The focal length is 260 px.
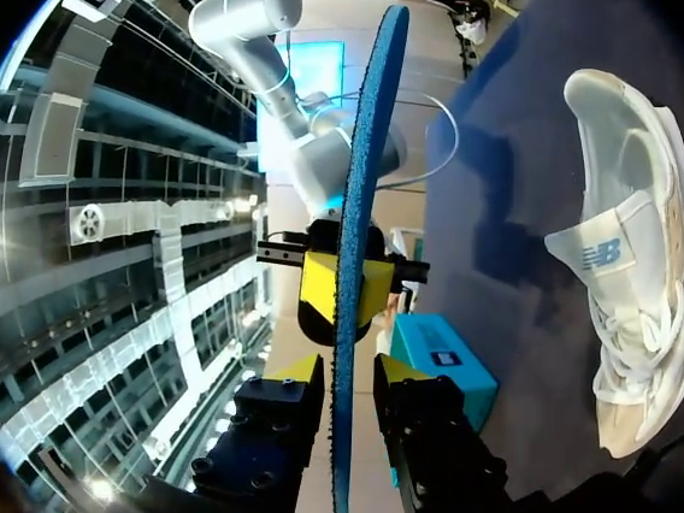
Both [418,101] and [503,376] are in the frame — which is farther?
[418,101]

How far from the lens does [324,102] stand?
53.9cm

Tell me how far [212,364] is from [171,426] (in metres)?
1.989

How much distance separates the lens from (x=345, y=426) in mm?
70

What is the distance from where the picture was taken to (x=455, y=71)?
1.752 meters

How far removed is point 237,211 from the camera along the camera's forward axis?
605.5cm

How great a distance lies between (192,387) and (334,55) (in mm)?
5547

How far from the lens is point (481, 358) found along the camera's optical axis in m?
0.413

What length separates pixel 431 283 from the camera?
80.6cm

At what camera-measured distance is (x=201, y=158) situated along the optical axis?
15.480ft

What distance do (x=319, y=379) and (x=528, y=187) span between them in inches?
15.29

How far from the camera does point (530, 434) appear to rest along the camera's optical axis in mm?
209

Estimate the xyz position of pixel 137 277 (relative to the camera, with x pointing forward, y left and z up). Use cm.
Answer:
(340.7, 359.4, -36.2)

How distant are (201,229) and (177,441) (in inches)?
176.91

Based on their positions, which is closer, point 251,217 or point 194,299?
point 194,299

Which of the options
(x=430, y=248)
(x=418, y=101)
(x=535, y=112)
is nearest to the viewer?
(x=535, y=112)

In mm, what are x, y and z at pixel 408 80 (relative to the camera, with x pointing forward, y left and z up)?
(1785, -572, 1548)

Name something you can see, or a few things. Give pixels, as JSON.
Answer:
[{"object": "insole", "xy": [349, 202]}]
